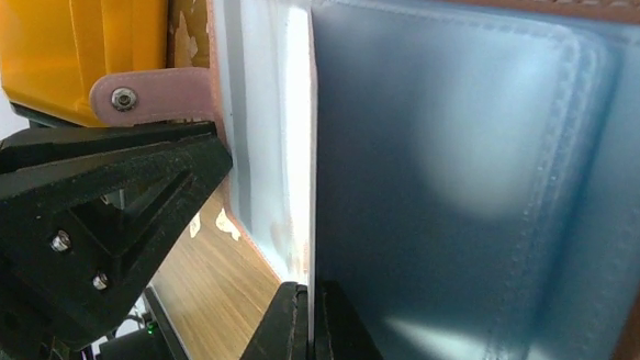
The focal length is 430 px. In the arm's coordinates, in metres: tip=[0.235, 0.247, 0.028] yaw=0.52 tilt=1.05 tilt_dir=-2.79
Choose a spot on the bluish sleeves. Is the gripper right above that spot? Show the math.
Bluish sleeves: at (461, 178)
Where the gripper would land: (367, 283)
Error right in the image ≈ 0.023 m
Error up in the image ≈ 0.034 m
Image right, in the arm's axes = (cos(yaw), sin(yaw)) = (cos(0.52), sin(0.52)) = (0.868, 0.497)
Image up, in the arm's axes = (-sin(yaw), cos(yaw)) = (-0.497, 0.868)
Move = error right · image right + error up · image up = 0.023 · (0.868, 0.497) + 0.034 · (-0.497, 0.868) = (0.003, 0.041) m
Goal = tip + move = (0.235, 0.247) + (0.003, 0.041) = (0.238, 0.288) m
Length of the move = √(0.003² + 0.041²) = 0.041 m
Lined up (within 0.02 m)? 0.041 ≥ 0.02, so no
